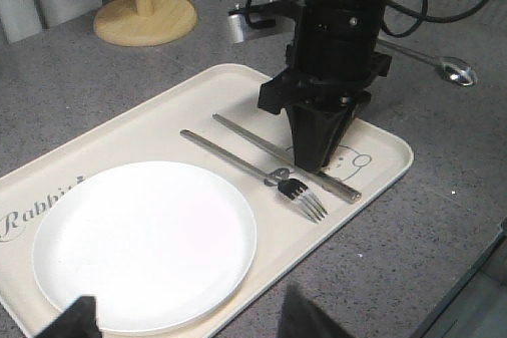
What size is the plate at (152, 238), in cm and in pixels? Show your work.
Real size: about 18.0 cm
Edge pixels: (33, 247), (256, 247)
Size in the image = 256 - 33 = 223 px
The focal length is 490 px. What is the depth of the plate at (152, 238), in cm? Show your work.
Depth = focal length * real size / size in the image = 490 * 18.0 / 223 = 39.6 cm
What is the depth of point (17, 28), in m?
0.707
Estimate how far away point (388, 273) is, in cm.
38.5
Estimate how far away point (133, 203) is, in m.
0.450
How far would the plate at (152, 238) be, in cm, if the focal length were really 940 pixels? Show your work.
Depth = focal length * real size / size in the image = 940 * 18.0 / 223 = 75.9 cm
